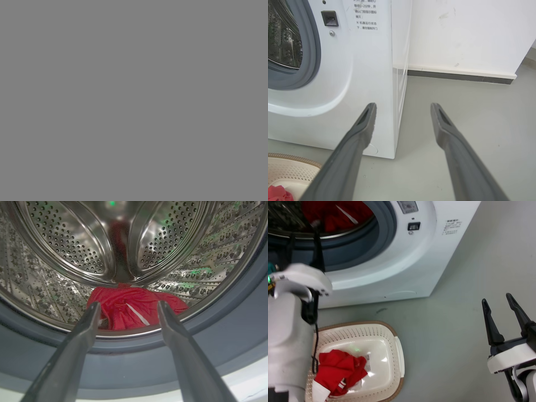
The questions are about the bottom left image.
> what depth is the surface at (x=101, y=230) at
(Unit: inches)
~16.7in
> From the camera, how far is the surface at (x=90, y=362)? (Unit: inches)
~8.1in
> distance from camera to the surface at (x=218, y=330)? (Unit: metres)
~0.190m
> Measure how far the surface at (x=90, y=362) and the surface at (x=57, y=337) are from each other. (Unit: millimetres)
~58mm
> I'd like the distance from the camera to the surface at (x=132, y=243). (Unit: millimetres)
~458mm
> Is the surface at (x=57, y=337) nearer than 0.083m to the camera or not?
No
